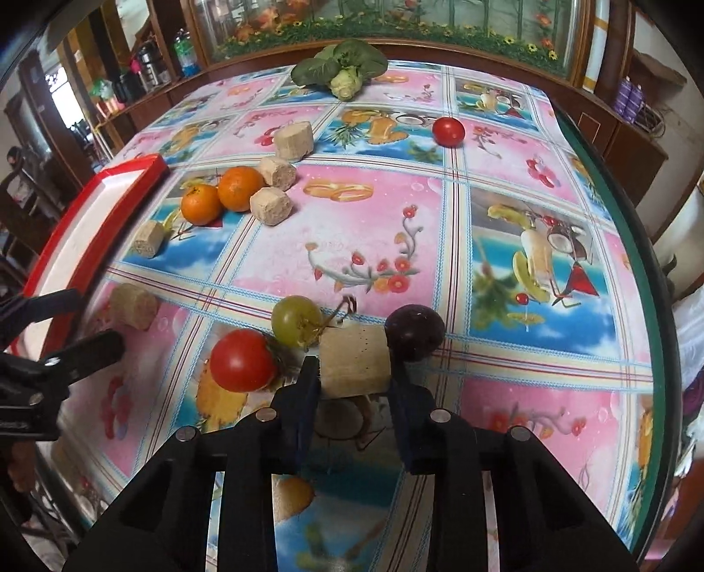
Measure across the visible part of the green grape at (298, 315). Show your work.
True size ≈ 2.4 cm
Endpoints: (287, 346), (306, 297)
Size in the image = √((306 - 287)² + (346 - 297)²) = 53 px
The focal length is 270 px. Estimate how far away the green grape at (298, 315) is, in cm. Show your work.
Depth = focal length × true size / size in the image = 270 × 2.4 / 53 = 12.2 cm
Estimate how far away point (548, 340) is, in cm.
12.3
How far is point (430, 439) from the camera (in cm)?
6.9
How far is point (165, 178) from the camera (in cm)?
24.2
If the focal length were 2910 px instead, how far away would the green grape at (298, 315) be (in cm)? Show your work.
Depth = focal length × true size / size in the image = 2910 × 2.4 / 53 = 131.8 cm
